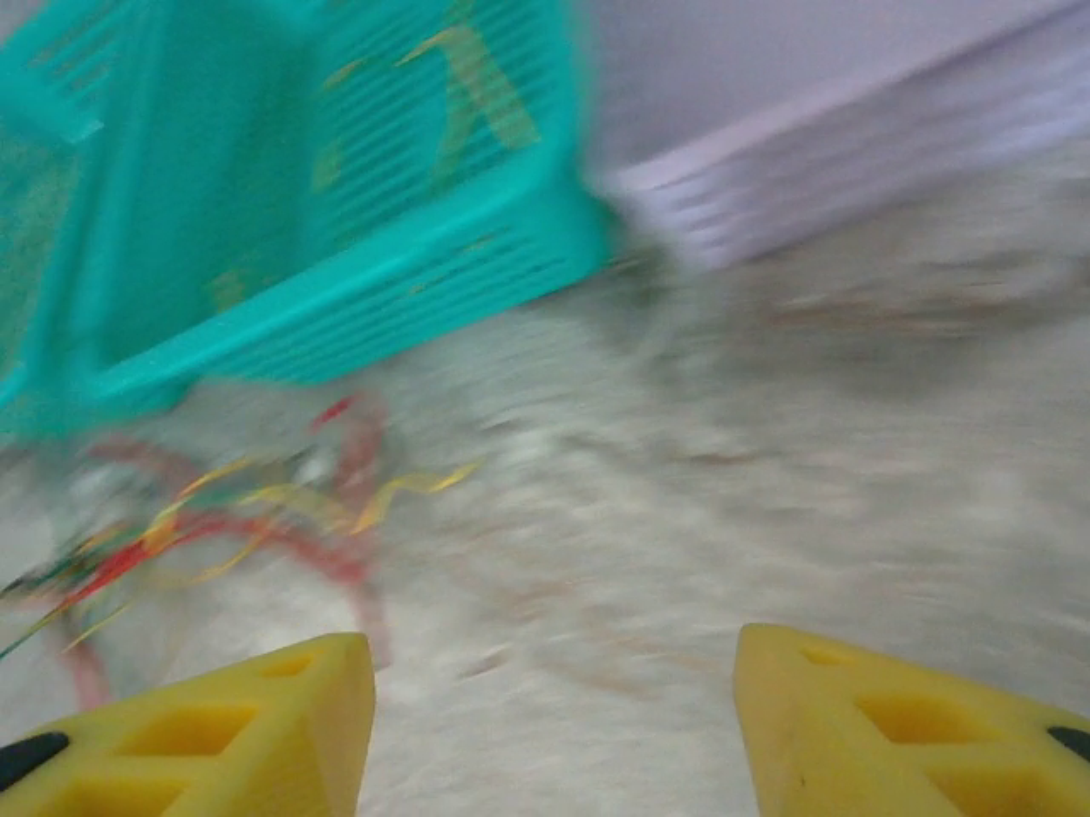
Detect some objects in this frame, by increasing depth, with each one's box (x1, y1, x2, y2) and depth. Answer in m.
- teal plastic basket: [73, 0, 610, 402]; 0.423 m
- teal plastic basket: [0, 0, 164, 436]; 0.554 m

